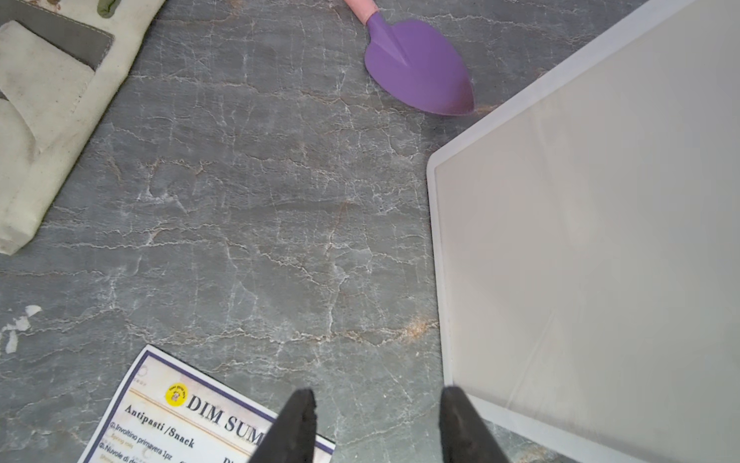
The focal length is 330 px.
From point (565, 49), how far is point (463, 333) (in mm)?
264

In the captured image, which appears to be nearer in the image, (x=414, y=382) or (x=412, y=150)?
(x=414, y=382)

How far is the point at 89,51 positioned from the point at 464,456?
0.34 m

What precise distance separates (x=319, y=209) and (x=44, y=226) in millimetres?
188

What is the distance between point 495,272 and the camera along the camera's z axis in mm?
198

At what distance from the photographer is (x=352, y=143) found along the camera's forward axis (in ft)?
0.87

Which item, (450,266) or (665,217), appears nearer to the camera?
(665,217)

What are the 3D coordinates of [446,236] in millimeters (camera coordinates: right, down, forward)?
(55, 3, 242)

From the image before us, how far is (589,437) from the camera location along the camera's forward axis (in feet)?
0.48

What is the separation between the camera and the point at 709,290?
110 millimetres

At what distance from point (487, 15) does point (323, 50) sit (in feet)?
0.51

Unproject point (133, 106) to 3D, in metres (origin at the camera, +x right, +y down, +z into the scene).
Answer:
(-0.179, -0.089, 0.250)

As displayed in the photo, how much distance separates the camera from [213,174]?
0.25 m

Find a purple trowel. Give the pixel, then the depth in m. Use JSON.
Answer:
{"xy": [417, 65], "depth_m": 0.274}

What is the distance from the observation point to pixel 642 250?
128mm

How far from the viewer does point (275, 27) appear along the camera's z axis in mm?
274

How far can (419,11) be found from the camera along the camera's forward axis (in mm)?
293

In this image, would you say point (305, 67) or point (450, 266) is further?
point (305, 67)
